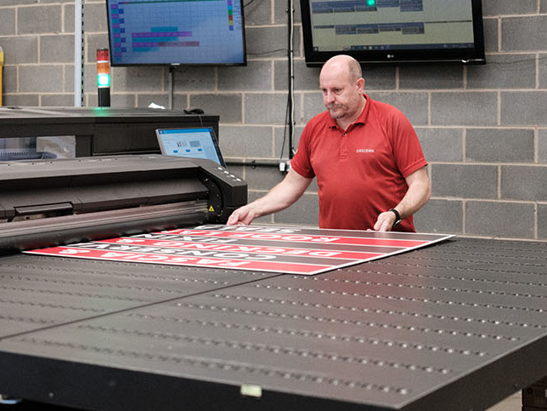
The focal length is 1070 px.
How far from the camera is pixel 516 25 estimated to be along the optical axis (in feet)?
18.9

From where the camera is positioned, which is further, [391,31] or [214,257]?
[391,31]

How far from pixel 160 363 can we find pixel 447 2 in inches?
180

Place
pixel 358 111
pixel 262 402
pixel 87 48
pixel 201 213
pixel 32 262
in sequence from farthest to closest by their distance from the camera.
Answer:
1. pixel 87 48
2. pixel 358 111
3. pixel 201 213
4. pixel 32 262
5. pixel 262 402

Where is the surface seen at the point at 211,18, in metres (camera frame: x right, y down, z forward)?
(-0.37, -1.10, 6.30)

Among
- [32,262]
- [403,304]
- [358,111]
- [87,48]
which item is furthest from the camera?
[87,48]

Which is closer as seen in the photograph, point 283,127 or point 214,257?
point 214,257

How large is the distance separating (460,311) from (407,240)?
46.4 inches

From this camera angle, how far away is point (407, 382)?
1415mm

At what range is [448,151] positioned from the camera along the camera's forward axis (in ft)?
19.5

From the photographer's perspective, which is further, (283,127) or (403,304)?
(283,127)

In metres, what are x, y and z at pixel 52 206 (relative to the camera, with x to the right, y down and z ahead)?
(-0.60, 0.00, 2.86)

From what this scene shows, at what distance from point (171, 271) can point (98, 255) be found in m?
0.29

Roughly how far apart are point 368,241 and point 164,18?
3.60 meters

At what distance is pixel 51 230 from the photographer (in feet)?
8.95

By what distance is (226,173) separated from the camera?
3.72 meters

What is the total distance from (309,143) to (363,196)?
0.34 meters

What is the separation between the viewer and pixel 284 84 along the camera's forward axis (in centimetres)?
630

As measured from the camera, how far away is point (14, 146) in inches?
134

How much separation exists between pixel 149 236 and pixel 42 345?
59.8 inches

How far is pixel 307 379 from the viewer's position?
1.41m

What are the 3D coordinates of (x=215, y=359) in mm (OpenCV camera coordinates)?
(-82, 214, 1505)

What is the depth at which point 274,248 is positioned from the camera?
2840 millimetres
